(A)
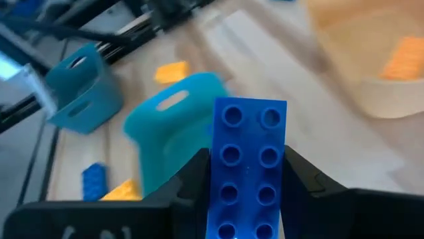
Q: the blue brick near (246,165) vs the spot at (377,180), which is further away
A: spot at (377,180)
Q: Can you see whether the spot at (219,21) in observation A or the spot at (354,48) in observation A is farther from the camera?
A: spot at (219,21) in observation A
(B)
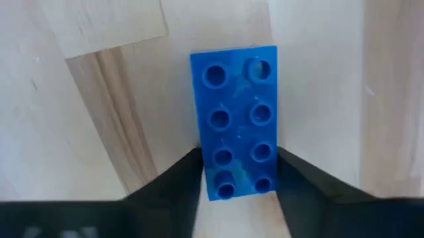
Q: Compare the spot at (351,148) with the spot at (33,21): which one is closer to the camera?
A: spot at (33,21)
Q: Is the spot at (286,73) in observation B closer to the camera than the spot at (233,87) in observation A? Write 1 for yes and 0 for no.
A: 1
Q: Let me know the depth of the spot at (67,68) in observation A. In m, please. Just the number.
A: 0.524
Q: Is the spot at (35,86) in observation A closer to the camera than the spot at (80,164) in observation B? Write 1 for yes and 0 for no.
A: 0
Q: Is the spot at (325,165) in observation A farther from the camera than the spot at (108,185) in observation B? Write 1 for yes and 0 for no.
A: 1
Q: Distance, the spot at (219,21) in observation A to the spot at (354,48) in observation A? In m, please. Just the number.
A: 0.290
